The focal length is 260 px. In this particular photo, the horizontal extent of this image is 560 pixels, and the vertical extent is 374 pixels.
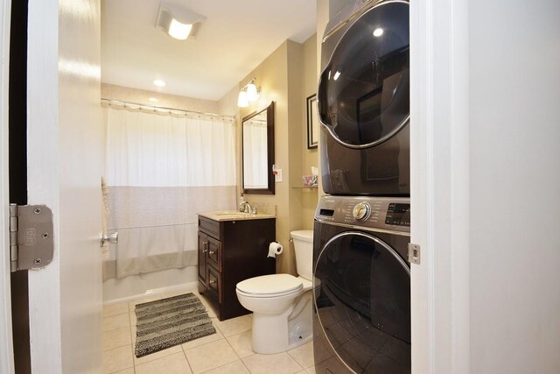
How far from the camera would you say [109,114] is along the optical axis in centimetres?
262

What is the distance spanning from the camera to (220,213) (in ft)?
9.39

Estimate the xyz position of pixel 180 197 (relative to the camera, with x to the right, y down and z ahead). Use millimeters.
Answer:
(-1131, 120, 2949)

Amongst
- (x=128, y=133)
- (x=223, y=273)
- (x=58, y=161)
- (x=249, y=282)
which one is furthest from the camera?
(x=128, y=133)

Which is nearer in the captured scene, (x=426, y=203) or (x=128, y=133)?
(x=426, y=203)

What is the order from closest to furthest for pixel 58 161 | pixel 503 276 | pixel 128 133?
pixel 58 161 → pixel 503 276 → pixel 128 133

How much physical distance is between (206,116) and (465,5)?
9.23ft

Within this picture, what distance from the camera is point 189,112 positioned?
3.00 m

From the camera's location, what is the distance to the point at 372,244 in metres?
0.96

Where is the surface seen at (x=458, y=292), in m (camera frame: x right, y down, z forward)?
(0.43, 0.26, 0.63)

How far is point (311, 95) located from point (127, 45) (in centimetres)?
171

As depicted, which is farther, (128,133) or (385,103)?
(128,133)

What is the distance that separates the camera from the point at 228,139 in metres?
3.21

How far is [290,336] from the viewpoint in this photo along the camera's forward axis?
189 cm

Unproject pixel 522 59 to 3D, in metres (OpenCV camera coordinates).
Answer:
(0.78, -0.41, 0.83)

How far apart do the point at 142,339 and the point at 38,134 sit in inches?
84.4

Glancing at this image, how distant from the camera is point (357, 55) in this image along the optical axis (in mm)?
1066

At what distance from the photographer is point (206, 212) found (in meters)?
3.03

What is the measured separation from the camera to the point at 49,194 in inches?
15.7

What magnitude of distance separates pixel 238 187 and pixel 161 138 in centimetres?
102

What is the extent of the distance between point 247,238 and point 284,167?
73cm

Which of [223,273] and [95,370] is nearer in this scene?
[95,370]

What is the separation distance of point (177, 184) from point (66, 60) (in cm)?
256
